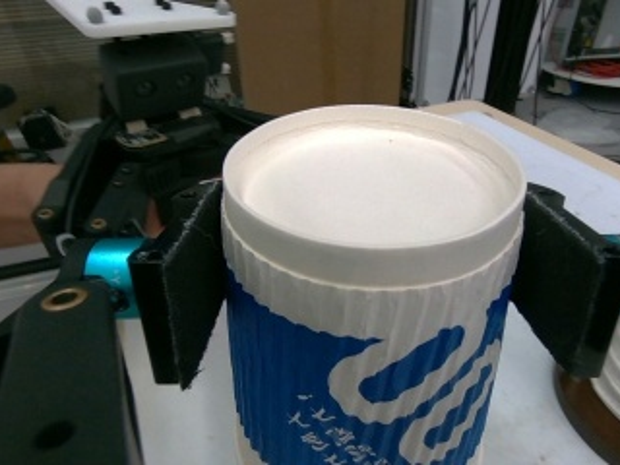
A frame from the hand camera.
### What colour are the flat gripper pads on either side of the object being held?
The gripper pads are black.

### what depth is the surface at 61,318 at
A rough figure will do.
Somewhere near 6 centimeters.

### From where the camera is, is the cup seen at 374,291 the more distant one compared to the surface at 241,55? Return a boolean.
false

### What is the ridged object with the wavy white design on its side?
It is a paper cup turned upside down.

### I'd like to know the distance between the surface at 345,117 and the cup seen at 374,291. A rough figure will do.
Straight line: 6 centimeters.

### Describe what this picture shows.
A robot gripper with black jaws holds an upside-down paper cup above a white table, with robot equipment and a cardboard-brown panel in the background.

